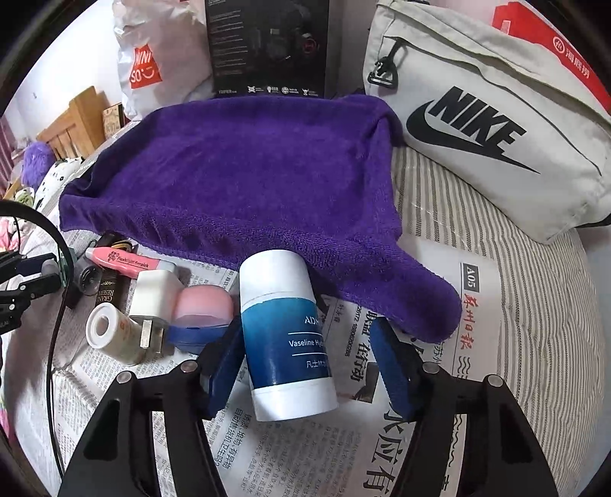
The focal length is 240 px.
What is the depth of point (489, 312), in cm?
11.7
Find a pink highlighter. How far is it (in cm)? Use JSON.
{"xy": [122, 262], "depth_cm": 12.2}
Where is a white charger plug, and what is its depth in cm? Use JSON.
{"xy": [157, 294], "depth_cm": 10.4}
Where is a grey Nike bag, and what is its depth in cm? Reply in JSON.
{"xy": [477, 126], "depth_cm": 15.0}
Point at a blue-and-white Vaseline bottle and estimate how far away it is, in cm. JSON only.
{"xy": [285, 333], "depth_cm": 8.9}
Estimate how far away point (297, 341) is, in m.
0.09
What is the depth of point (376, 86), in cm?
20.5
